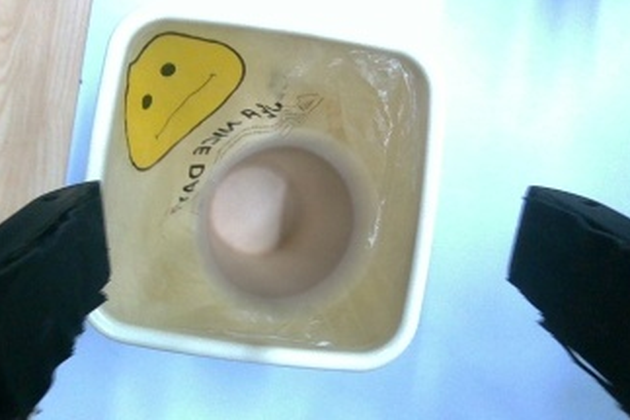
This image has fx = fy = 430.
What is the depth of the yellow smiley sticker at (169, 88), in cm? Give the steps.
Physical size ≈ 6.5 cm
Endpoints: (127, 131), (217, 41)
Size in the image = √((217 − 127)² + (131 − 41)²) = 127 px
Distance = focal length × physical size ÷ size in the image = 430 × 6.5 ÷ 127 = 22.0 cm
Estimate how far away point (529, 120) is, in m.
0.345
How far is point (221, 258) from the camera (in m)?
0.306
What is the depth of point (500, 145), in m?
0.344
